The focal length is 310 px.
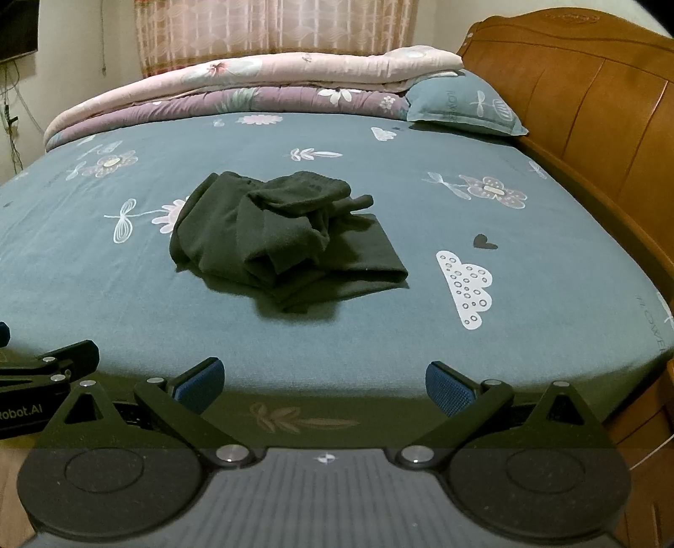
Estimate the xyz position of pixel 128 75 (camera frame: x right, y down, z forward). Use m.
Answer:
(-1.709, -1.850, 1.826)

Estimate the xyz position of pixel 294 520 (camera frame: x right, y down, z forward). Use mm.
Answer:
(-5, 36, 39)

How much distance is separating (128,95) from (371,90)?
3.137 feet

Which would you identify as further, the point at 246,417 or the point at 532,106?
the point at 532,106

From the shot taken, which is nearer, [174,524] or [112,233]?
[174,524]

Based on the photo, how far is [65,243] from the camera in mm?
381

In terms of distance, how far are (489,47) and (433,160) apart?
1.024 meters

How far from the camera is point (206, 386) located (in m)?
0.113

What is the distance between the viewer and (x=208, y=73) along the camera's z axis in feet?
2.850

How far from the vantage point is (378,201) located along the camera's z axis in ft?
1.596

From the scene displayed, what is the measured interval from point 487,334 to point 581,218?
1.695 ft

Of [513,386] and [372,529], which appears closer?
[372,529]

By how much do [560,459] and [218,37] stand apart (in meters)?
2.785

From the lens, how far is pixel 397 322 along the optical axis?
311 mm

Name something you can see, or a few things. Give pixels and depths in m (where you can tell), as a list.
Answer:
- blue pillow [458,105]: 0.814 m
- wooden headboard [590,92]
- dark green garment [282,235]: 0.269 m
- blue flowered bed sheet [526,235]: 0.448 m

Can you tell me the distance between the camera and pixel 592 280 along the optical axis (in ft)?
1.226

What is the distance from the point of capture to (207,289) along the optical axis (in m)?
0.329

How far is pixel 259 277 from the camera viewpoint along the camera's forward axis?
0.301 m
